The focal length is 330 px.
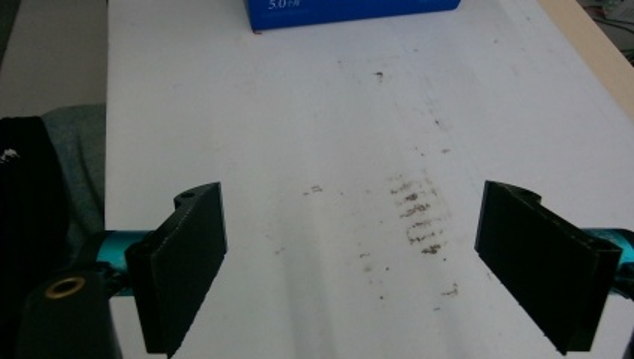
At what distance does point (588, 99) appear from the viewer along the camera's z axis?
0.346 meters

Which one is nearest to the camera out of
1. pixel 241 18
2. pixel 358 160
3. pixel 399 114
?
pixel 358 160

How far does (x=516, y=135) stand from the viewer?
0.316 m

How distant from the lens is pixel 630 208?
0.291 metres

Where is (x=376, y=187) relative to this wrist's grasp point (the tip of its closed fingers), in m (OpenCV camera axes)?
(0.042, 0.001, 0.166)

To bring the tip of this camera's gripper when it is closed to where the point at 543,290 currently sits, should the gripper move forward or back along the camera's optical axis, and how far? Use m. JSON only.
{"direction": "back", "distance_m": 0.036}

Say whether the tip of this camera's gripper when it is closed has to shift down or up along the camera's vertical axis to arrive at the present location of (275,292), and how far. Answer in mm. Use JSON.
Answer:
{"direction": "down", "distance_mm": 76}

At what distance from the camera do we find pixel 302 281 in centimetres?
24.0

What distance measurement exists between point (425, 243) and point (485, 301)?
60 mm

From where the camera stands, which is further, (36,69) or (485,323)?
(36,69)

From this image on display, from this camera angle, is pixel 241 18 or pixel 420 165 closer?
pixel 420 165

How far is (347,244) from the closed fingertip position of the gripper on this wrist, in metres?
0.150

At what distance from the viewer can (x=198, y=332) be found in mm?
220

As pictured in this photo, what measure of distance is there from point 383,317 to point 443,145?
0.538 ft

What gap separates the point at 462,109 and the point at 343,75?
0.125m

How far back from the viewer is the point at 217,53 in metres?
0.329

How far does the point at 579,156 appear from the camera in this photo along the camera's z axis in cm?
31.2

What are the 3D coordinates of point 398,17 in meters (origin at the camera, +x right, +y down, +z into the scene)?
(0.095, -0.188, 0.376)

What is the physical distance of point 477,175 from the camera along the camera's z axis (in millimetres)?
292

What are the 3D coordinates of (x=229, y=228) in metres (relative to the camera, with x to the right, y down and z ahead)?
(-0.068, 0.038, 0.253)

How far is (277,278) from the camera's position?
0.240 metres

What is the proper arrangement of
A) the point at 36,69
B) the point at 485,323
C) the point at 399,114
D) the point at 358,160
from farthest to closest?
1. the point at 36,69
2. the point at 399,114
3. the point at 358,160
4. the point at 485,323

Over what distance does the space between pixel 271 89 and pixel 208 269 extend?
0.251 m

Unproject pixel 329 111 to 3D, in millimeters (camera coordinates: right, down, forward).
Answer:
(13, -64, 309)

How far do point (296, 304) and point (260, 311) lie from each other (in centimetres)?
2.6

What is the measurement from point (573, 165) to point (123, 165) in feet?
1.333

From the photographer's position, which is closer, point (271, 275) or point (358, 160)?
point (271, 275)
